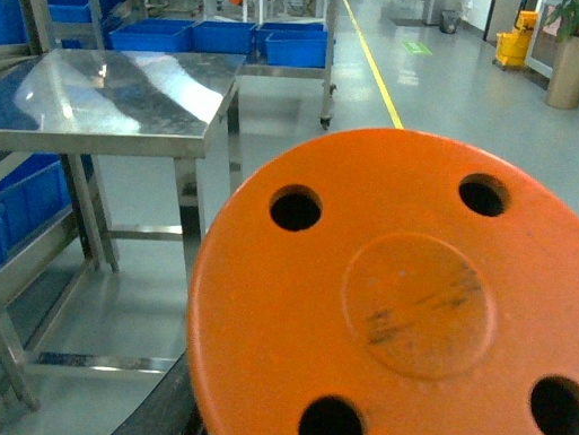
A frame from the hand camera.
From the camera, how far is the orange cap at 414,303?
Maybe 7.0 cm.
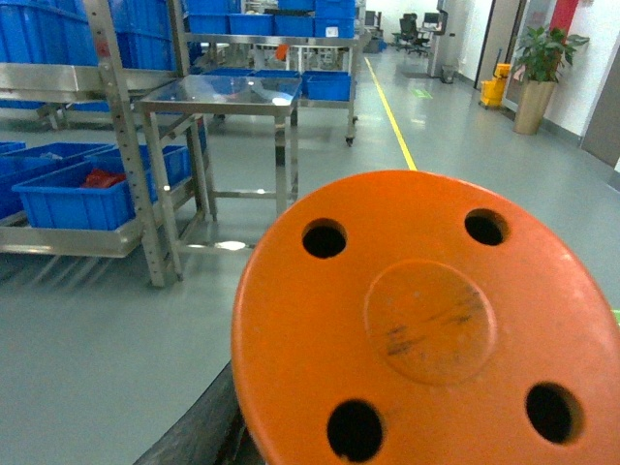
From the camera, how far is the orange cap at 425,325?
Maybe 7.3 cm.
